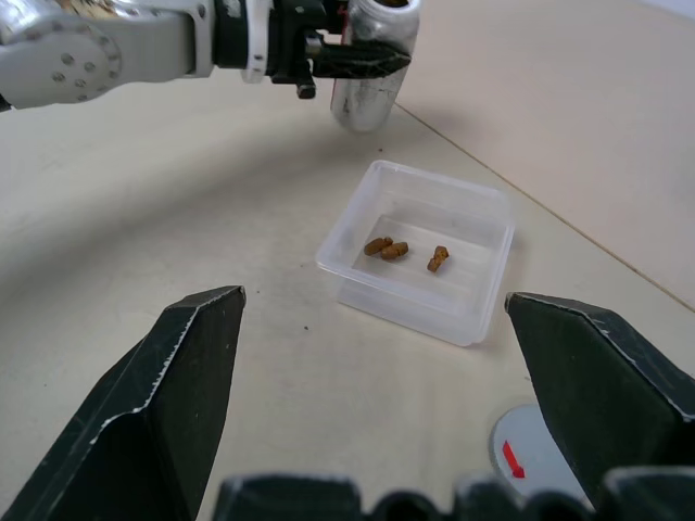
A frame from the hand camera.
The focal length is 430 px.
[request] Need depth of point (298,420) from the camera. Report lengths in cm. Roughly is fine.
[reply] Roughly 23 centimeters from the viewpoint.
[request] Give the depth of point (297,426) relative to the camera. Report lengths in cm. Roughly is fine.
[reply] It's 23 centimeters away.
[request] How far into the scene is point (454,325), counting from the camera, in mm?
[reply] About 272 millimeters from the camera.
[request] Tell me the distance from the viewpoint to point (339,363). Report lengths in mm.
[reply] Estimated at 256 millimeters.
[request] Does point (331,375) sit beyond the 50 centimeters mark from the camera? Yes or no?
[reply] no
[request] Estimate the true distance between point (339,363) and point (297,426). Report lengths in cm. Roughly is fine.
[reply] Somewhere around 4 centimeters.
